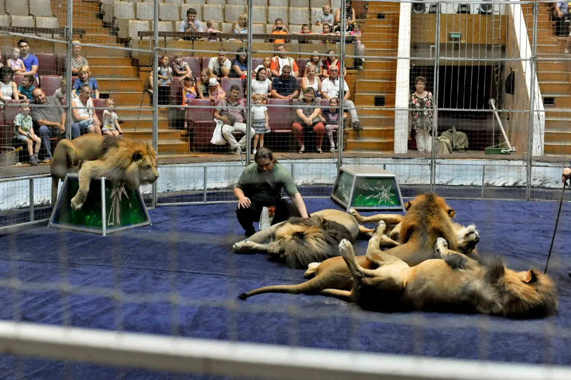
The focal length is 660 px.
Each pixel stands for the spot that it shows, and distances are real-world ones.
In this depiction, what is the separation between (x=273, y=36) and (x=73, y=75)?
417cm

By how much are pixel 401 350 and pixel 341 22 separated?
6448 mm

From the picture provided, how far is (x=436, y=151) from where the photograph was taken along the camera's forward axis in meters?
10.3

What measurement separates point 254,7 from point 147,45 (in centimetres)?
273

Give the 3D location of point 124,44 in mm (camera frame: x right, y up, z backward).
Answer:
(-2628, 2379, -10820)

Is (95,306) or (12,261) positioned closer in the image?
(95,306)

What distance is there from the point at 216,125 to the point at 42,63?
255 cm

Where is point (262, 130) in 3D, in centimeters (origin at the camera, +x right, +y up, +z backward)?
(-32, 85, -937)

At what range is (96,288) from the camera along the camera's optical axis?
15.2ft

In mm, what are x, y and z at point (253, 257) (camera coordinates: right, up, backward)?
(-276, -592, -5773)

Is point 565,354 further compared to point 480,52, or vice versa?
point 480,52

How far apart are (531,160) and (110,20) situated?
6.95 meters

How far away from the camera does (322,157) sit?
32.3ft

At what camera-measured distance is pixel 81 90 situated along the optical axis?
7734mm

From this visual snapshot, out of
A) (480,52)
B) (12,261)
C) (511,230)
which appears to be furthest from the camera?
(480,52)

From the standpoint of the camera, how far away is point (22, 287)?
4.54 metres

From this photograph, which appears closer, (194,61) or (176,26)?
(194,61)

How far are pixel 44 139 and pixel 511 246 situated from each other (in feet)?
16.3

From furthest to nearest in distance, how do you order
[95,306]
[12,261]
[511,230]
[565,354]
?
[511,230] → [12,261] → [95,306] → [565,354]

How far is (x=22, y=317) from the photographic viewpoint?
3984mm

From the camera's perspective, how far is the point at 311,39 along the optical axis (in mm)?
10484

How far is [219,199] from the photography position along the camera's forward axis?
9.23 metres

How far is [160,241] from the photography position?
6.28 m
